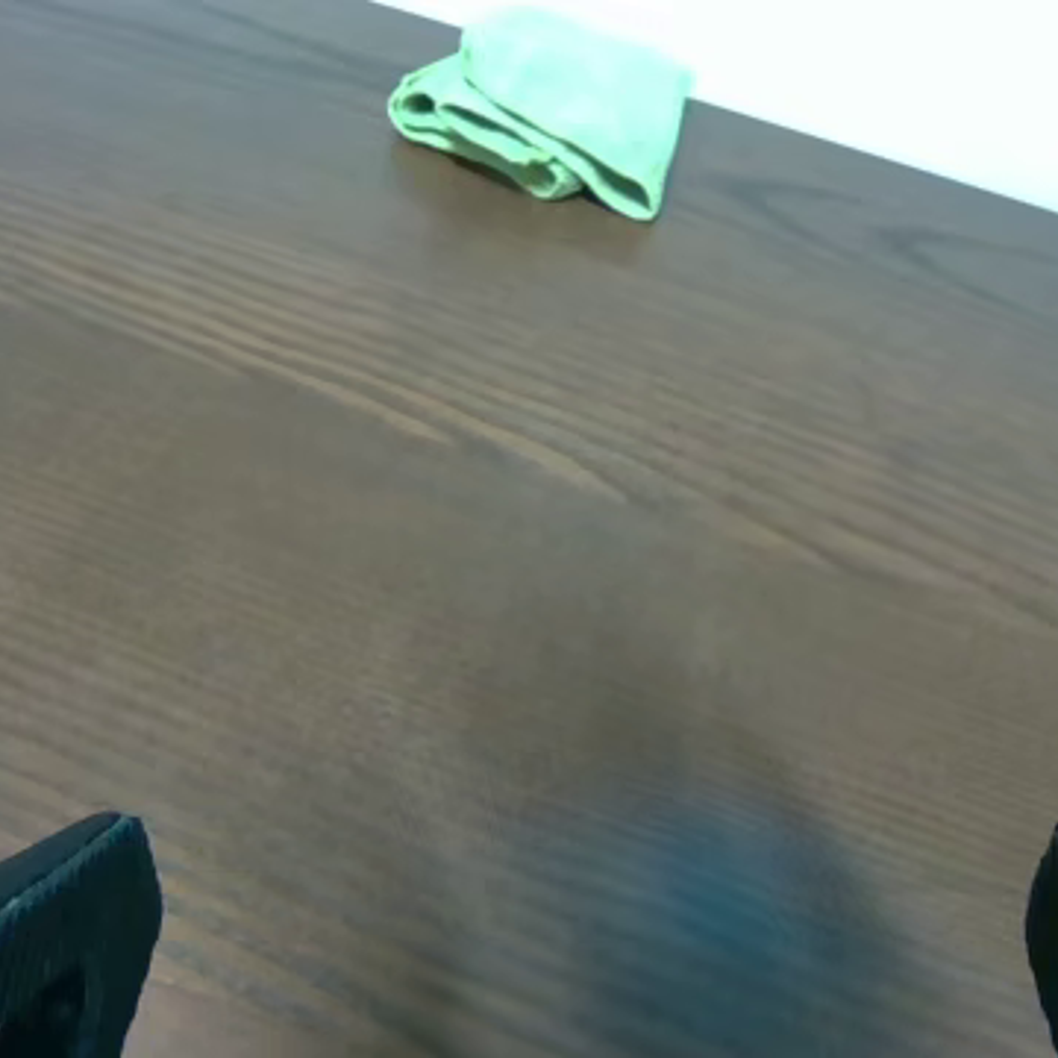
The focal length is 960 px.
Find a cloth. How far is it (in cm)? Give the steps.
Location: (551, 101)
Endpoints: (434, 64), (674, 152)
Size in pixels = √((674 − 434)² + (152 − 64)²) = 256 px
True size ≈ 12.0 cm
Distance from the camera = focal length × true size ÷ size in pixels = 960 × 12.0 ÷ 256 = 45.0 cm
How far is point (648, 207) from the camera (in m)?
0.45
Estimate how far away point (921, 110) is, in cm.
55.4
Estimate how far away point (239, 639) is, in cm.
25.7
